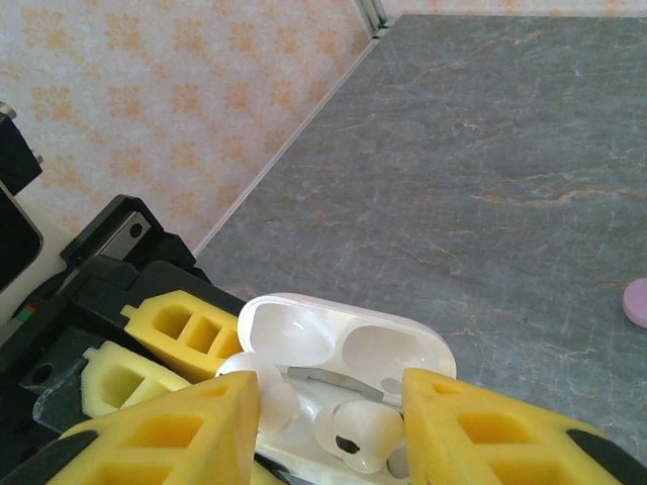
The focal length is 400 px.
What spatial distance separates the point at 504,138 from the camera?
1.637 feet

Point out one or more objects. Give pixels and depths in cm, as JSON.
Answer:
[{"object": "open white case", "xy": [344, 338], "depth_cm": 10.4}]

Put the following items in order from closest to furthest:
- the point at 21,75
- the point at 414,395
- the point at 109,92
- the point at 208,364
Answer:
the point at 414,395 → the point at 208,364 → the point at 21,75 → the point at 109,92

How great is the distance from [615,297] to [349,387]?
0.355m

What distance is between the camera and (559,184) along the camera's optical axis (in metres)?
0.434

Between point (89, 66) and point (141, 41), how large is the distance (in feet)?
0.268

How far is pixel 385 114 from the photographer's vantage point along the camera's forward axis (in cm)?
63.2

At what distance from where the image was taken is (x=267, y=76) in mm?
732

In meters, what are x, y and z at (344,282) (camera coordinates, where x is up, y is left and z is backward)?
(-0.055, -0.021, -0.506)

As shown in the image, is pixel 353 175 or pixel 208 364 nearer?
pixel 208 364

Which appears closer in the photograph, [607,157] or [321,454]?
[321,454]

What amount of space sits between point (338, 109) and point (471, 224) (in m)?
0.354

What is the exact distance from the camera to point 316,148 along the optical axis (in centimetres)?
67.5

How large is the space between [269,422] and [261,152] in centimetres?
73.2

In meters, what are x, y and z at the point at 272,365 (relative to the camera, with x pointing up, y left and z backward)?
(-0.034, 0.015, -0.107)

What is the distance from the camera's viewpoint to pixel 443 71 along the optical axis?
0.621m

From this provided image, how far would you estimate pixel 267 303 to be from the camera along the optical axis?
4.35 inches

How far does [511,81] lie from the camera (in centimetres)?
54.3
